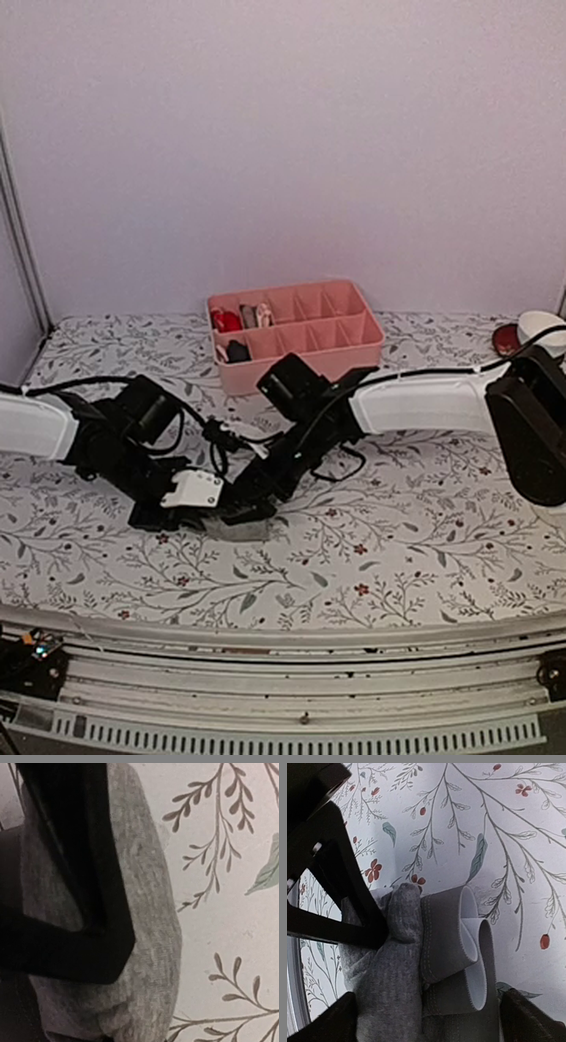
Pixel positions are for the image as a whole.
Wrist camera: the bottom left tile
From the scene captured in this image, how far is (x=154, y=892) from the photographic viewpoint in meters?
0.091

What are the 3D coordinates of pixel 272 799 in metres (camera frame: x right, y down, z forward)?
(0.055, -0.043, 0.107)

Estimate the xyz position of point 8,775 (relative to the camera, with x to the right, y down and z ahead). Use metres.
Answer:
(-0.067, -0.065, 0.129)

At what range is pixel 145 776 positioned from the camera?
0.384 ft

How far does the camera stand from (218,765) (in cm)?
11.2

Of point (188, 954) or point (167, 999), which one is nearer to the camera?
point (167, 999)

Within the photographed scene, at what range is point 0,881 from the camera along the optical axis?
0.388 feet

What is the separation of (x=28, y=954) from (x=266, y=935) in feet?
0.295

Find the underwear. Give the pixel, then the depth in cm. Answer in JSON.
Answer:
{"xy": [141, 902], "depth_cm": 8.7}

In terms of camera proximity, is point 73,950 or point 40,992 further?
point 40,992

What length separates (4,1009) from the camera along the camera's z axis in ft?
0.303

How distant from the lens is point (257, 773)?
0.108m

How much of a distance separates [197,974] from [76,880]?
68 millimetres

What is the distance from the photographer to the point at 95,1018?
3.06 inches

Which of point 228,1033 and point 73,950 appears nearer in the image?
point 73,950

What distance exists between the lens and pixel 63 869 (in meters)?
0.067

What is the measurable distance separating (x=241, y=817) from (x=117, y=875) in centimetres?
6.7

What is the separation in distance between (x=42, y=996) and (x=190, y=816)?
8.7cm
